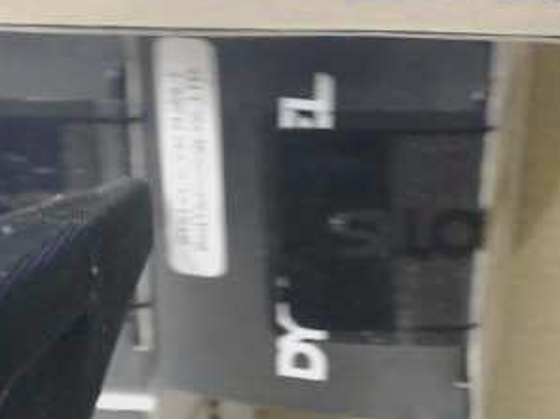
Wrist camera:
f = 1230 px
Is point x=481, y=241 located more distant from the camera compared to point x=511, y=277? no
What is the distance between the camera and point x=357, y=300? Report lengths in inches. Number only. 6.8
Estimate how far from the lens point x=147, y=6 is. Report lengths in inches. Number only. 6.2
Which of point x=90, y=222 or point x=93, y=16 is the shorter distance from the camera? point x=90, y=222
